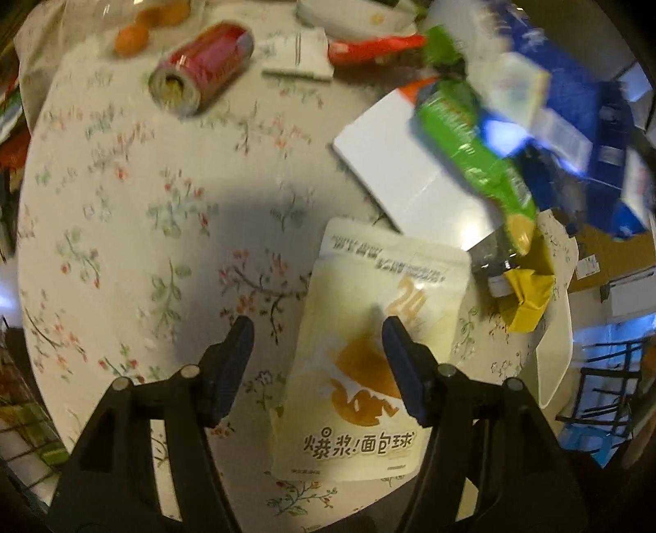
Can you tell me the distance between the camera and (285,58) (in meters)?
0.18

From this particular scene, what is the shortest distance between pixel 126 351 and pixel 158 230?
0.07 metres

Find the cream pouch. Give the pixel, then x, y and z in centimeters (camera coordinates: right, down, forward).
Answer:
(369, 353), at (2.7, 4.9, 12.0)

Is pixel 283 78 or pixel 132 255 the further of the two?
pixel 283 78

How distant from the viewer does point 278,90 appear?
0.592 feet

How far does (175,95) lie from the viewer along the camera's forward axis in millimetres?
130

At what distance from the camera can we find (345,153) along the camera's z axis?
0.16 meters

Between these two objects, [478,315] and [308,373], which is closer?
[308,373]

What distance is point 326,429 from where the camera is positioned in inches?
4.19

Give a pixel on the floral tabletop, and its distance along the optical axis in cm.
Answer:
(123, 213), 12.2 cm

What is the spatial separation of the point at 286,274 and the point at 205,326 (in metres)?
0.06

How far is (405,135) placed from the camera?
0.15 m

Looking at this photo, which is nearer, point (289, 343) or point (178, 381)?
point (178, 381)

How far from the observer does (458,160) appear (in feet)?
0.41

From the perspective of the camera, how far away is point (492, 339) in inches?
7.05

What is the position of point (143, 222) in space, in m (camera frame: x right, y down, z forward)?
(-0.105, -0.022, 0.125)

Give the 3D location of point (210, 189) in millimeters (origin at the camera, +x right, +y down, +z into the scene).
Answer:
(-67, -43, 143)

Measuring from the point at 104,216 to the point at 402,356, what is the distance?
183mm

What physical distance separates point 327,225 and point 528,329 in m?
0.18

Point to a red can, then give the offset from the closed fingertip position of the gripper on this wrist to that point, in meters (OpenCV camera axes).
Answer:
[201, 70], offset (-0.076, -0.159, -0.012)
